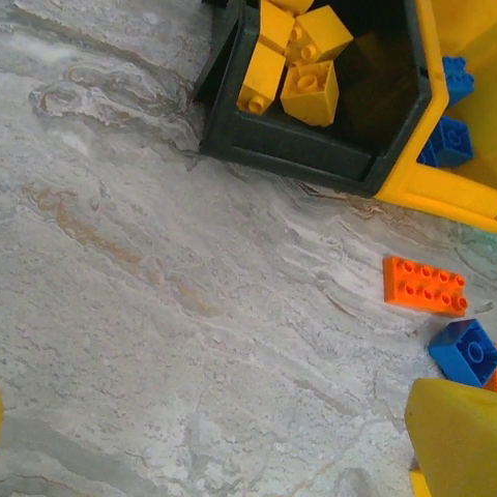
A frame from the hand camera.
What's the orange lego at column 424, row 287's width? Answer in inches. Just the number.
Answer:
1.2
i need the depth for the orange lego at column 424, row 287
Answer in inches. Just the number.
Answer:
10.9
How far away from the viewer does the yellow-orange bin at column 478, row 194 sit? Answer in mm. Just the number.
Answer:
276
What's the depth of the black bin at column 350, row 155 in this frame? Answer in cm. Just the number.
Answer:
24.4
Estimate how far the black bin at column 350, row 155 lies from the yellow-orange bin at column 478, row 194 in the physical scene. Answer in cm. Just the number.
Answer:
10.8
